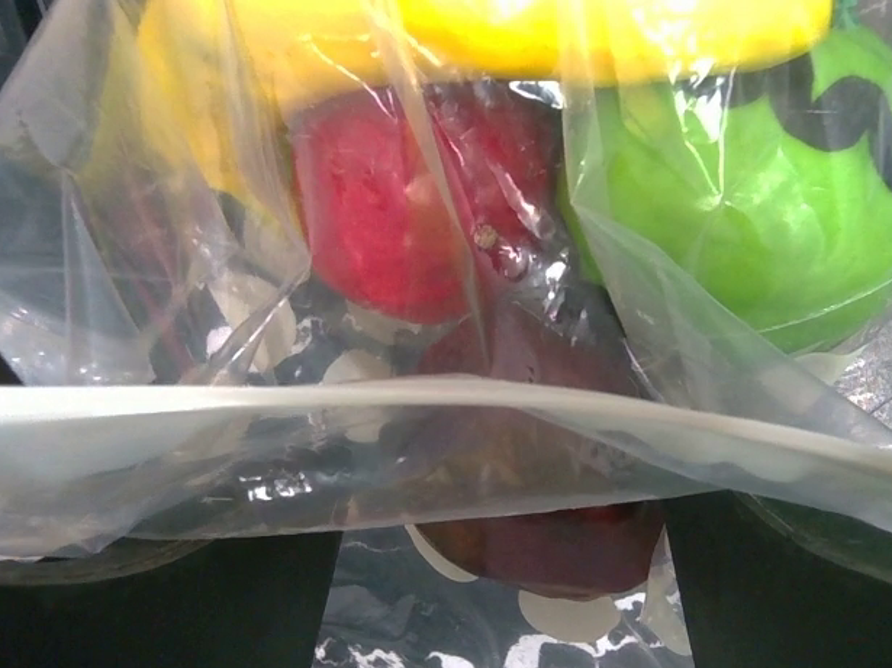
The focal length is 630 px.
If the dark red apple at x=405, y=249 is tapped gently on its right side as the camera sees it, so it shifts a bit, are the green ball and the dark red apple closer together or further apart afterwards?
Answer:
further apart
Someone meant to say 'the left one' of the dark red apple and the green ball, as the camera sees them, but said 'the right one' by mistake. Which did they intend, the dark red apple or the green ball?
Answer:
the dark red apple
